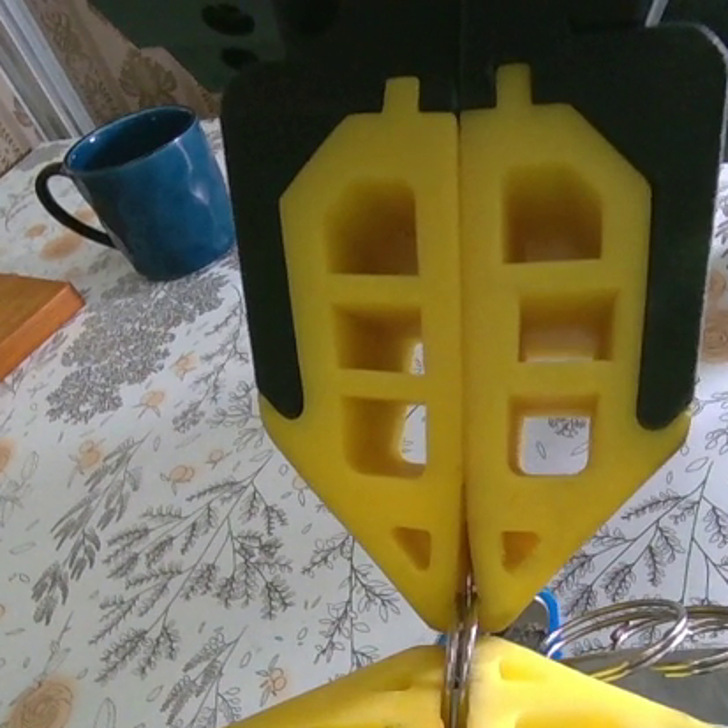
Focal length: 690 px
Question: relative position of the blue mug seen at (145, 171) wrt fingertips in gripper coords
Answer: 18.3 centimetres to the left, then 2.9 centimetres up, then 36.8 centimetres forward.

